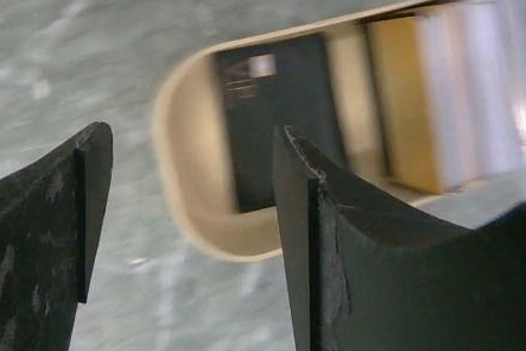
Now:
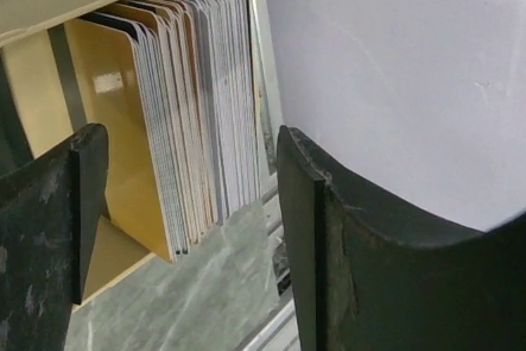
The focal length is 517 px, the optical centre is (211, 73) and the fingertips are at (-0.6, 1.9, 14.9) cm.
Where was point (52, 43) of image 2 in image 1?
[365, 38]
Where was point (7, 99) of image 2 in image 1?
[333, 71]
